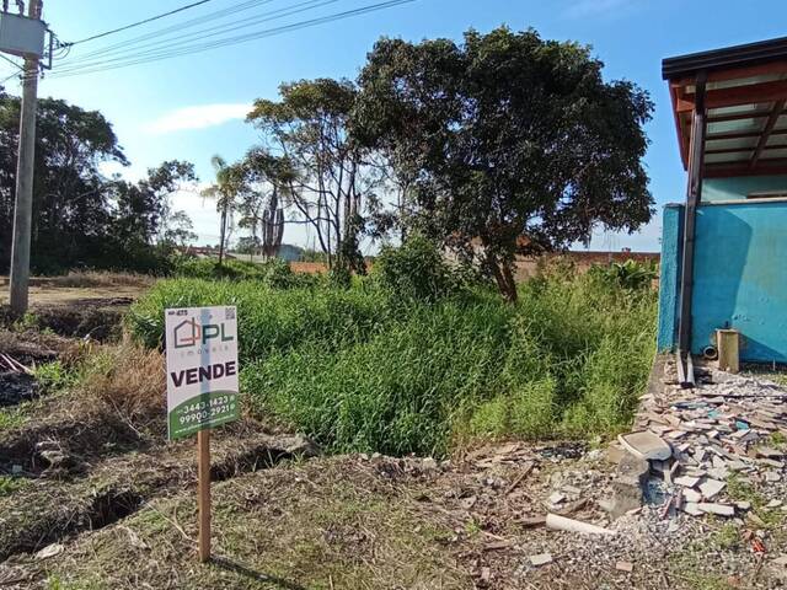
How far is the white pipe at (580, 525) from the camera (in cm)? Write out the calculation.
Edge pixels: (545, 516), (615, 534)
Physical size ≈ 38.2 cm
Apparent size = √((615 - 545)² + (534 - 516)²) = 72 px
Focal length ≈ 540 px
Distance from the camera = focal length × physical size / apparent size = 540 × 38.2 / 72 = 286.5 cm
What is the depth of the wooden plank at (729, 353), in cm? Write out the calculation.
Edge pixels: (727, 328), (727, 372)
Physical size ≈ 38.0 cm
Apparent size = 372 - 328 = 44 px
Distance from the camera = focal length × physical size / apparent size = 540 × 38.0 / 44 = 466.4 cm
